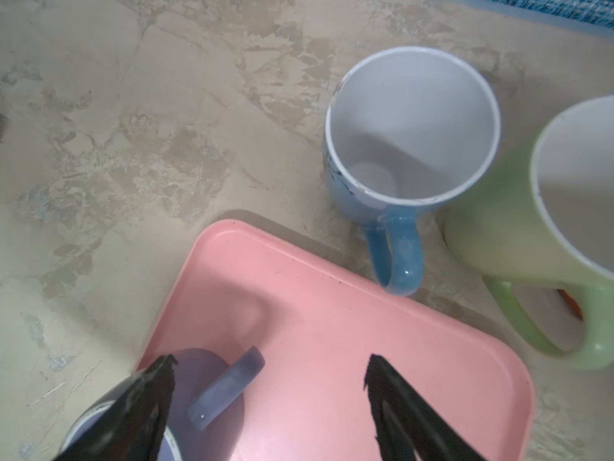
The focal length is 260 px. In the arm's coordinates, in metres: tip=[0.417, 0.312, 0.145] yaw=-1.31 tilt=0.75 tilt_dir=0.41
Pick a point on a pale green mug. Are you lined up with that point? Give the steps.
Pale green mug: pixel (547, 223)
Spot straight below the gripper: (288, 335)
Offset right in the image ~ 0.120 m
Offset up in the image ~ 0.054 m
Image right, in the arm's axes = (cos(yaw), sin(yaw)) = (cos(-1.31), sin(-1.31)) = (0.258, -0.966)
Image up, in the arm's axes = (-sin(yaw), cos(yaw)) = (0.966, 0.258)
Move = offset right * image right + offset up * image up = 0.120 * (0.258, -0.966) + 0.054 * (0.966, 0.258) = (0.083, -0.102) m
New position = tip + move = (0.417, 0.312) + (0.083, -0.102) = (0.500, 0.210) m
Distance to move = sqrt(0.083**2 + (-0.102)**2) = 0.132 m
Lined up (within 0.02 m)? 0.132 >= 0.02, so no
